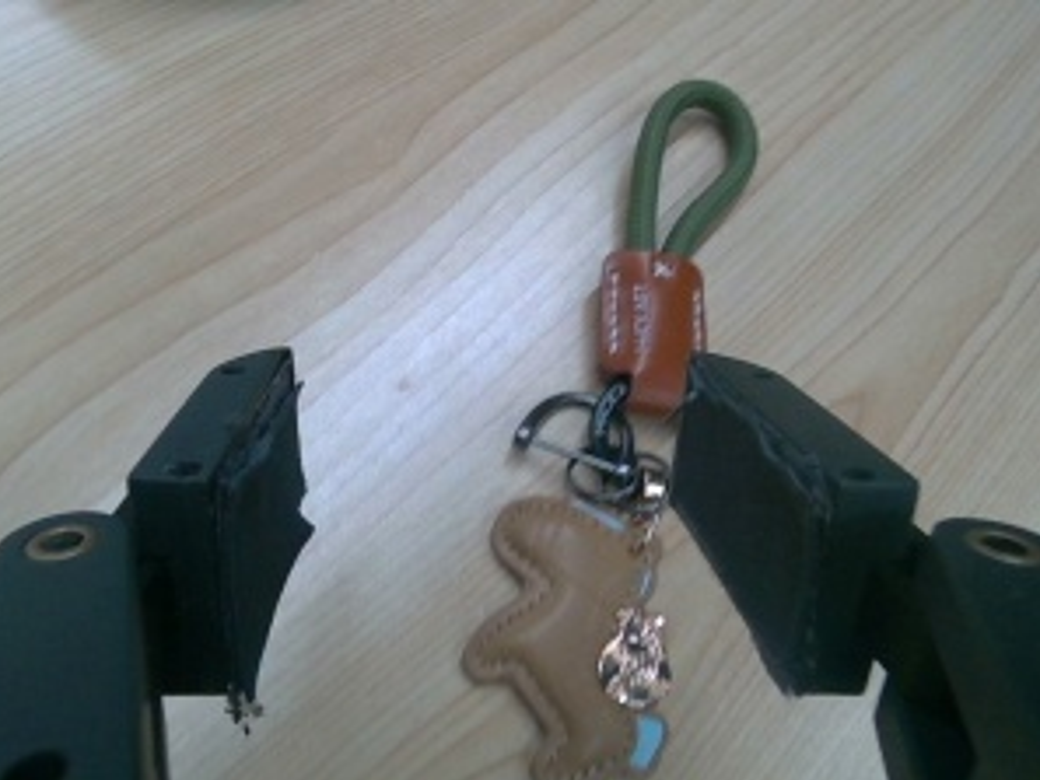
Q1. Determine whether the brown leather tag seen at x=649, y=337 is down or up from the tan bear-shaped charm in the image.
A1. Up

Q2. Given a maximum jaw aperture of 1 centimeter, is the brown leather tag narrow enough to be grasped between the jaws? (yes/no)
A2. No

